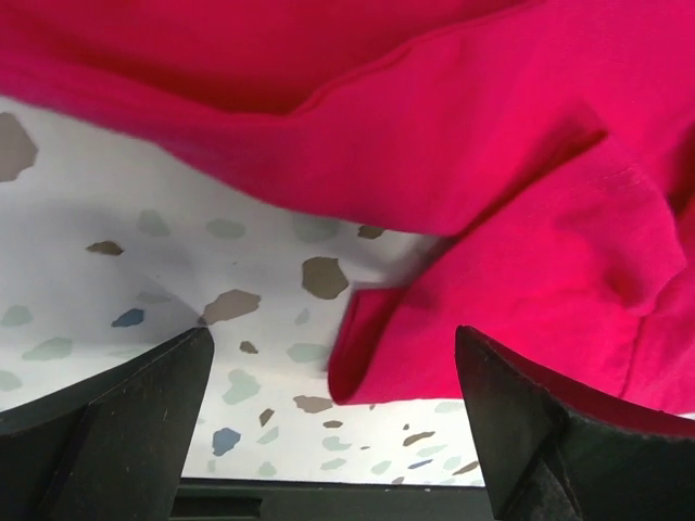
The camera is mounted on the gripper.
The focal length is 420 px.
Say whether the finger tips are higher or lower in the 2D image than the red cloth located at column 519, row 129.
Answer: lower
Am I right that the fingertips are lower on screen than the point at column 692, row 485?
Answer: no
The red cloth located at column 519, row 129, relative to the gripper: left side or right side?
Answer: right
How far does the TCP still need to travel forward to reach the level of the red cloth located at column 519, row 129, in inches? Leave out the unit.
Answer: 1.1
